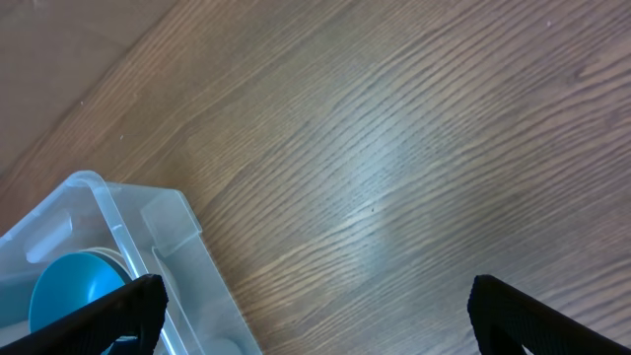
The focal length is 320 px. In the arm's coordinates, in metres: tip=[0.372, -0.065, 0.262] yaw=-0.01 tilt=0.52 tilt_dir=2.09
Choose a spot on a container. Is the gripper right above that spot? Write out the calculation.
Container: pixel (154, 210)
Where the gripper would land: (382, 210)
Gap right in the picture ~ -0.305 m
Gap up in the picture ~ -0.008 m
Picture right, in the arm's axes = (cos(yaw), sin(yaw)) = (cos(-0.01), sin(-0.01)) = (1.000, -0.010)
Picture up, in the arm's axes = (-sin(yaw), cos(yaw)) = (0.010, 1.000)
Move = gap right * picture right + gap up * picture up = -0.305 * (1.000, -0.010) + (-0.008) * (0.010, 1.000) = (-0.305, -0.005) m
New position = tip + move = (0.372, -0.065) + (-0.305, -0.005) = (0.067, -0.070) m
Length of the move = sqrt((-0.305)**2 + (-0.005)**2) = 0.305 m
Lined up (within 0.02 m)? 0.305 >= 0.02, so no
